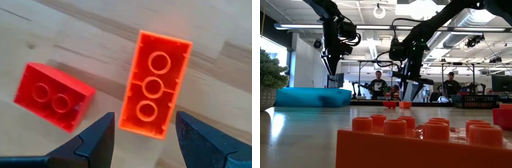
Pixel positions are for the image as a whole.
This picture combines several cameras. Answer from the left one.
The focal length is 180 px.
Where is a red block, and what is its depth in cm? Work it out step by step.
Location: (53, 96)
Endpoints: (41, 116), (64, 73)
Size in the image = √((64 − 41)² + (116 − 73)²) = 49 px
True size ≈ 3.5 cm
Depth = focal length × true size ÷ size in the image = 180 × 3.5 ÷ 49 = 12.9 cm
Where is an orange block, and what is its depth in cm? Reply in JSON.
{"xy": [155, 91], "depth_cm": 11.4}
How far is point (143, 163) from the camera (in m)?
0.144
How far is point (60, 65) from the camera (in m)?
0.138
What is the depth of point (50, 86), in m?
0.123
